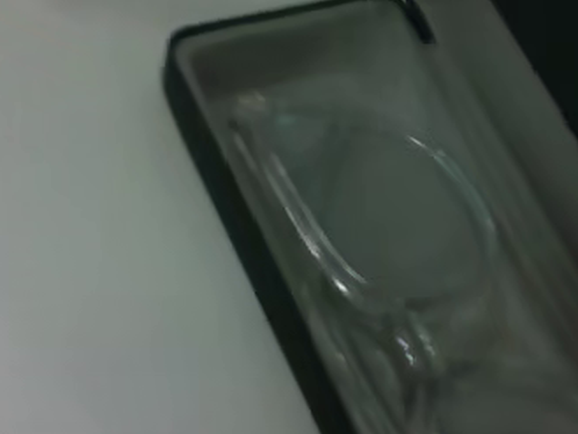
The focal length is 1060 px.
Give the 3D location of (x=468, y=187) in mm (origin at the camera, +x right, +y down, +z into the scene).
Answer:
(40, -7, 235)

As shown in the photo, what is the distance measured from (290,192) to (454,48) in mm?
50

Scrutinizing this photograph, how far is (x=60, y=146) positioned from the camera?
230 millimetres

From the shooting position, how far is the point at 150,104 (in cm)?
24.1

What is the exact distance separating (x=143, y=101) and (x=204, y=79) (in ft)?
0.062

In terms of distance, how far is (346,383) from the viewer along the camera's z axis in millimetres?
203

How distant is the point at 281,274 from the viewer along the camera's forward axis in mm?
210

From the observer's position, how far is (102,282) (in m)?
0.217

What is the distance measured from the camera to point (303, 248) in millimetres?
216

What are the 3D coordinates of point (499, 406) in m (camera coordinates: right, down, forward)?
(0.041, 0.037, 0.208)

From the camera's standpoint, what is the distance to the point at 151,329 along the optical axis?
21.5 cm

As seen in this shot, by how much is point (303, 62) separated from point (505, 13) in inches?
2.66

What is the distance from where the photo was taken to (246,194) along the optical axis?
21.7 centimetres

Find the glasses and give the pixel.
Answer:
[427, 296]
